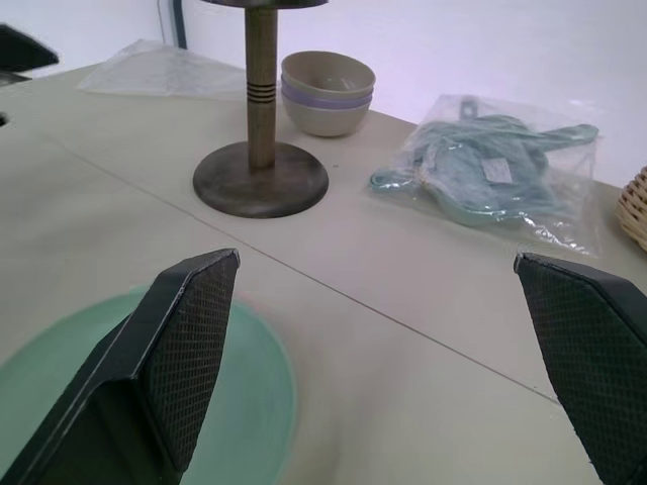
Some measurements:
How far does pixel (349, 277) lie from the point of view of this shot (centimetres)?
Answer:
37 centimetres
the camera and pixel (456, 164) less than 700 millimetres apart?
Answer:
Yes
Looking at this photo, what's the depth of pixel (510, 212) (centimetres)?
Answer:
41 centimetres
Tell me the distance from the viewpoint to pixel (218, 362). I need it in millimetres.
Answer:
87 millimetres
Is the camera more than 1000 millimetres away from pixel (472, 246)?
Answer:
No
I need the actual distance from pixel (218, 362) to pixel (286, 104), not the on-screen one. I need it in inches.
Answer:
20 inches
